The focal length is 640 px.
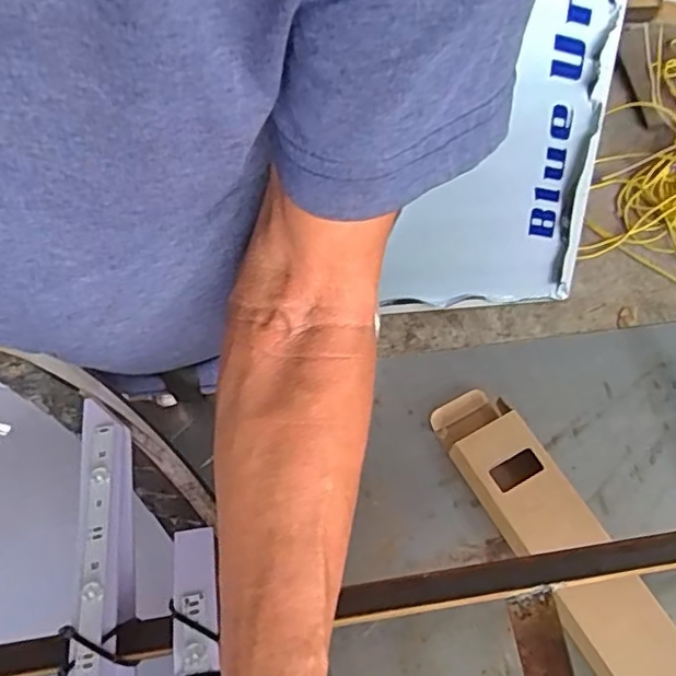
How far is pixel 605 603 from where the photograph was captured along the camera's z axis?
420 millimetres

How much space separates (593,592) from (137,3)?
0.43 meters

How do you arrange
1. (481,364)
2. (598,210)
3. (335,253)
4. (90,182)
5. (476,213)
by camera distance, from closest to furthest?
(90,182) < (335,253) < (481,364) < (476,213) < (598,210)

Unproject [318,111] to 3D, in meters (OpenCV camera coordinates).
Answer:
(-0.005, -0.078, 0.237)

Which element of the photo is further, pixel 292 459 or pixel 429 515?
pixel 429 515

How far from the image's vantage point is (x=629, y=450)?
1.665ft

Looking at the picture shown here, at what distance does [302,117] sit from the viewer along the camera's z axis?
0.24 metres

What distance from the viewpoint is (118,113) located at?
0.23m

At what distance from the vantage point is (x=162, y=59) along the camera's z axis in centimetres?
20.8

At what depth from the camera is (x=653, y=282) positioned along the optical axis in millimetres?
1479

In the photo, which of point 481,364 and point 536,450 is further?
point 481,364

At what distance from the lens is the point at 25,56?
21.8 cm

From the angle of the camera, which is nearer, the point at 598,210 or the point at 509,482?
the point at 509,482

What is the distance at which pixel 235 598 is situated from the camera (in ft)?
0.94

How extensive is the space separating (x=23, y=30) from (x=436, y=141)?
142 mm

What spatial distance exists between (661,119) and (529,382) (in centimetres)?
140.5

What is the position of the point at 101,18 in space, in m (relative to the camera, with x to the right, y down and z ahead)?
(-0.066, -0.090, 0.203)

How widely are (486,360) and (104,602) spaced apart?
1.183 ft

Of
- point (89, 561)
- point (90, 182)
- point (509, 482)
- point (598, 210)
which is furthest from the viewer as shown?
point (598, 210)

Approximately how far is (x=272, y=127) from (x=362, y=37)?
5.4 centimetres

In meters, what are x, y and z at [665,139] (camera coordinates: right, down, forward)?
(0.843, -0.500, 1.634)

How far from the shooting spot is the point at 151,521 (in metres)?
0.43

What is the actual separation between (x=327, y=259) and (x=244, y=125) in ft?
0.23
